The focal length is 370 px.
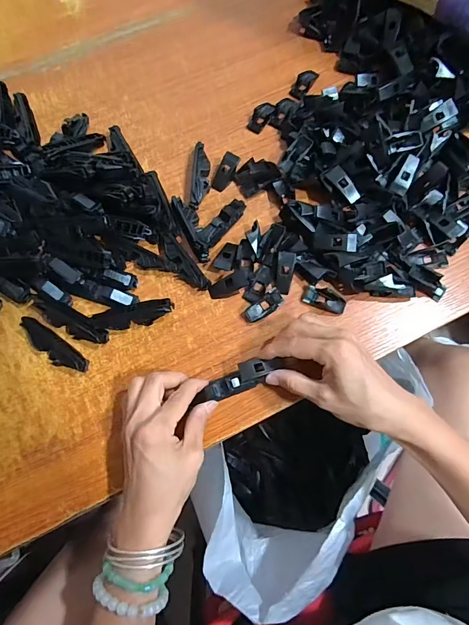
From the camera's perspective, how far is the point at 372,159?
381 millimetres

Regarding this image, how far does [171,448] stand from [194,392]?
5.2 centimetres

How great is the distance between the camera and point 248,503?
67.1cm

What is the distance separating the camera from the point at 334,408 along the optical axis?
0.293m

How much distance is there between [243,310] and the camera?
1.216 ft

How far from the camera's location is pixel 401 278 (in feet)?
1.203

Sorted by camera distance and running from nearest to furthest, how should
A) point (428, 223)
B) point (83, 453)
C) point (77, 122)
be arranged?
point (83, 453), point (428, 223), point (77, 122)

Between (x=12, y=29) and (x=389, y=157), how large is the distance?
498 millimetres

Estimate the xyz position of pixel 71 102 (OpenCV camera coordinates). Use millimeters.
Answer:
(-195, -252, 445)

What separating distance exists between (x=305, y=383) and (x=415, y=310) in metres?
0.148

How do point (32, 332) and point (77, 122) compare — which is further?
point (77, 122)

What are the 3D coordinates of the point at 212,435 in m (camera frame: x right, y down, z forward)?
(-0.020, 0.112, 0.337)

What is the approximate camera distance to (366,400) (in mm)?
282

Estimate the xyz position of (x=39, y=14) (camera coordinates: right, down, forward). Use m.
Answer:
(-0.252, -0.386, 0.481)

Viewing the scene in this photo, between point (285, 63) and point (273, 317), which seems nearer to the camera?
point (273, 317)

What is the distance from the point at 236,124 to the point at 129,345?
282mm

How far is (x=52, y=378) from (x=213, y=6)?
1.651 feet

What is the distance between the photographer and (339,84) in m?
0.435

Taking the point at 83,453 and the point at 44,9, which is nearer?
the point at 83,453

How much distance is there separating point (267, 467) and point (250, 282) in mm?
453

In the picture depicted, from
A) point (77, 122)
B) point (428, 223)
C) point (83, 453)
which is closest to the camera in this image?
point (83, 453)

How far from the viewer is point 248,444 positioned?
70.1 cm

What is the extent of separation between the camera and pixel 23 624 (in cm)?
33.6
